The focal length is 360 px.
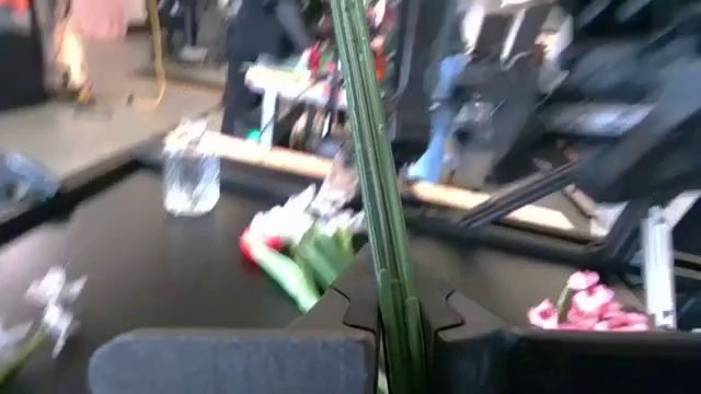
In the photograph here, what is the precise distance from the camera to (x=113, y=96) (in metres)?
3.290

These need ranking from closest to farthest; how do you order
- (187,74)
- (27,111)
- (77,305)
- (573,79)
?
(573,79), (77,305), (27,111), (187,74)

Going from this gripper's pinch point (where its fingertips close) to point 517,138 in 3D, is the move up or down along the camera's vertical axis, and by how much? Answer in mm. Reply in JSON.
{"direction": "up", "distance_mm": 50}

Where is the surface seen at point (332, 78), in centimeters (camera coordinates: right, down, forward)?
(-8.7, -51.7, 150.7)

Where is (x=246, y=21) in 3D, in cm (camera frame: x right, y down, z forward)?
(-55.3, -93.4, 184.1)

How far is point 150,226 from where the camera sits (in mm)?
407

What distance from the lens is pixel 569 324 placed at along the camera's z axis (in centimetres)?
33.9

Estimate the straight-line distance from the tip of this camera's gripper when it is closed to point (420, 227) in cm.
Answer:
42.1

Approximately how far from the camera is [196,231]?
414 millimetres

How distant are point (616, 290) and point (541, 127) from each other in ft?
1.355

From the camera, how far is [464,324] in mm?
60

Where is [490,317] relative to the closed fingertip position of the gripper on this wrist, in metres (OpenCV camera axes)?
(0.014, 0.002, -0.047)

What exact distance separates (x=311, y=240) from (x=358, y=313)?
1.120 ft

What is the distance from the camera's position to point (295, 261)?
0.383 m

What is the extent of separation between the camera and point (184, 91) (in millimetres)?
3868

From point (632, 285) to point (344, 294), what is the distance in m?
0.580

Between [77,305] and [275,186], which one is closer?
[77,305]

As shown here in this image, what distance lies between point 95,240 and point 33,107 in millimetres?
3439

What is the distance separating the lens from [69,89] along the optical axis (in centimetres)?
315.7

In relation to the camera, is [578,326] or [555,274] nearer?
[578,326]

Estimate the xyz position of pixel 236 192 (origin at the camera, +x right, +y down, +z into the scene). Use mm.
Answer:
(-170, -11, 515)

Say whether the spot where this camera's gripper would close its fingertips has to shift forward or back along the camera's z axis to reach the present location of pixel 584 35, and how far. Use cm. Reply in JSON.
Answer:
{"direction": "forward", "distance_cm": 7.4}

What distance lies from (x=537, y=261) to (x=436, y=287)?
493 millimetres

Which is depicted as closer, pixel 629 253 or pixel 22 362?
pixel 22 362

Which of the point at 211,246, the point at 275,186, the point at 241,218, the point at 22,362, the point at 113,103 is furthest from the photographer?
the point at 113,103

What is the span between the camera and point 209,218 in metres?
0.443

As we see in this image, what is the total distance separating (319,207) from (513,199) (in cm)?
27.0
